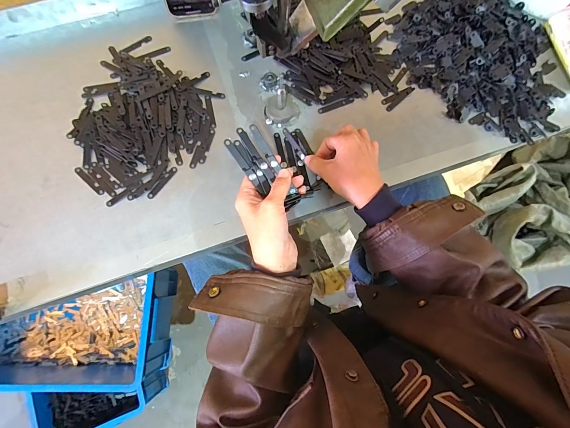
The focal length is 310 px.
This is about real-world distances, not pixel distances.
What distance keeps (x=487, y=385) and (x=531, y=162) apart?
4.171ft

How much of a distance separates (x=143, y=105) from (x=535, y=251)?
1.378 meters

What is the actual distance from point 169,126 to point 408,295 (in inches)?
14.57

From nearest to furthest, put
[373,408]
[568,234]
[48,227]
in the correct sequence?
[373,408] → [48,227] → [568,234]

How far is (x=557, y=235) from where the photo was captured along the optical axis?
3.668 feet

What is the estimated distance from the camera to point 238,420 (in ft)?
0.952

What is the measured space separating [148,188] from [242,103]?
174 millimetres

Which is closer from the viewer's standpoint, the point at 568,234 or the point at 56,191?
the point at 56,191

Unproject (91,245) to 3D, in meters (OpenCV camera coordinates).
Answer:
(-0.239, 0.039, 0.378)

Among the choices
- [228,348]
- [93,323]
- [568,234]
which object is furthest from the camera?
[568,234]

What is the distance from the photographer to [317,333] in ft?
1.039

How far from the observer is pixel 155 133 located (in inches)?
16.18

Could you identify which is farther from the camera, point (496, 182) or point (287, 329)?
point (496, 182)

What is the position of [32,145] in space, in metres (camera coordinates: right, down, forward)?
(-0.338, -0.091, 0.409)

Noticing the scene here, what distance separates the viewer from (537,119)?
438 millimetres

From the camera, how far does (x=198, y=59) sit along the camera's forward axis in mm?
451

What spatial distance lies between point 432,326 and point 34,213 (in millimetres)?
472

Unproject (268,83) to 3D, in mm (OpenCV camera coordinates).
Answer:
(-24, -188, 440)

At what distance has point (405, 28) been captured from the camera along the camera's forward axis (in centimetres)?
47.0

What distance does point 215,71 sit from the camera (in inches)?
17.56

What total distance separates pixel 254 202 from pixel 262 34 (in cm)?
16.1

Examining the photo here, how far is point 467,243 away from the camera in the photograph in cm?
31.6

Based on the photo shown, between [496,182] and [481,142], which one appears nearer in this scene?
[481,142]
